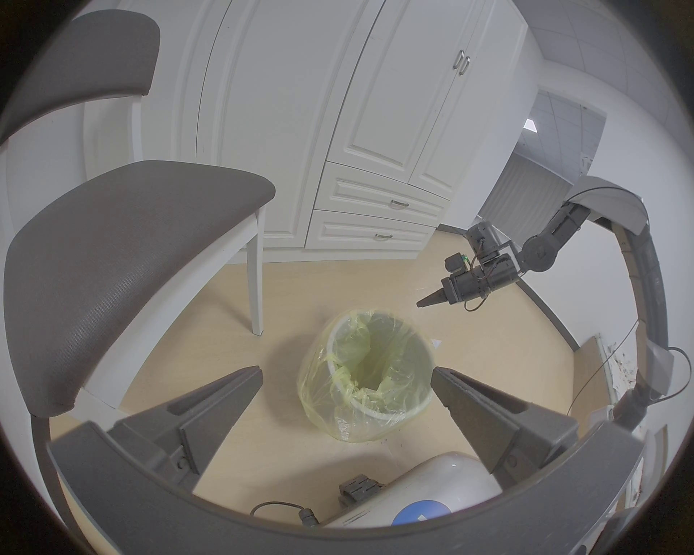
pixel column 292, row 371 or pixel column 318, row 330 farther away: Pixel column 318, row 330
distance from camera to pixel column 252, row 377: 8.4 centimetres
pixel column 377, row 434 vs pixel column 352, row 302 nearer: Pixel column 377, row 434
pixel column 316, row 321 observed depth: 63.4 centimetres
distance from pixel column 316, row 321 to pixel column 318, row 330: 3.7 centimetres
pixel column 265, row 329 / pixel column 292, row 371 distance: 16.1 centimetres
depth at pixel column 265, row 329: 54.8 centimetres
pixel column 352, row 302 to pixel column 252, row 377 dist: 67.9 centimetres
